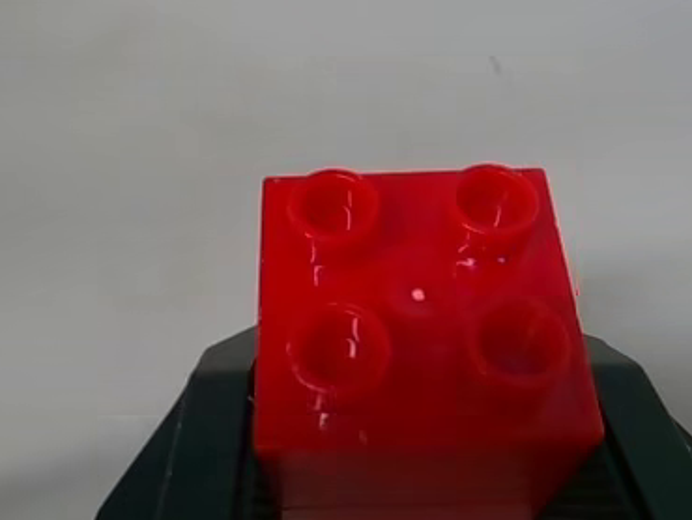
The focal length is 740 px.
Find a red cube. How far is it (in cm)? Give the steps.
Location: (425, 406)
Opposite edges: (257, 359), (584, 347)
Size in pixels = √((584 - 257)² + (359 - 347)²) = 327 px
Physical size ≈ 3.1 cm
Distance from the camera = focal length · physical size / size in pixels = 740 · 3.1 / 327 = 7.0 cm
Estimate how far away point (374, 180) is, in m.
0.079
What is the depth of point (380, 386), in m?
0.067
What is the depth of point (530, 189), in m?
0.076
